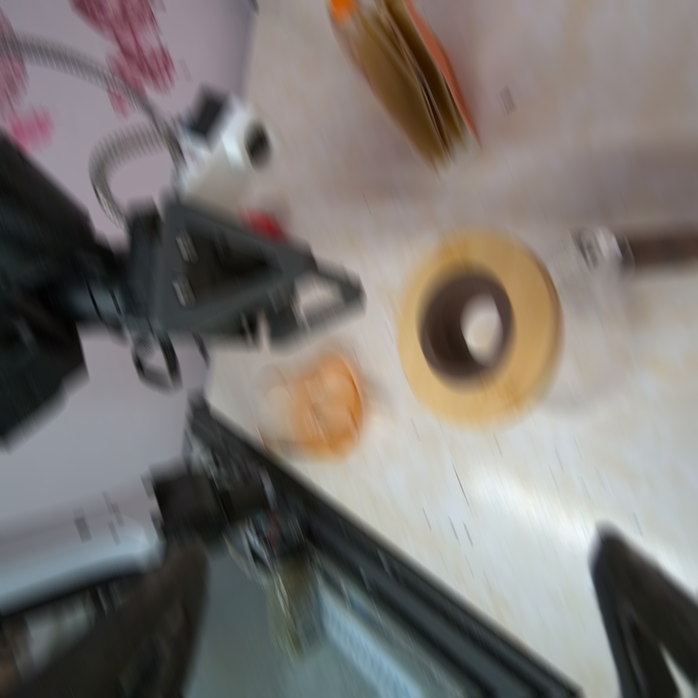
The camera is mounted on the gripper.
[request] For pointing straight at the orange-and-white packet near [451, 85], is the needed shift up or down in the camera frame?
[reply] up
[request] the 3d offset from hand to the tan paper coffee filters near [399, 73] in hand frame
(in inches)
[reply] right: 0.2, up: 4.8, forward: 12.9
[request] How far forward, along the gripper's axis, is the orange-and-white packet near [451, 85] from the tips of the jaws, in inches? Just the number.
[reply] 12.7
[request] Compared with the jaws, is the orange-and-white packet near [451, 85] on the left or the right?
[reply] right
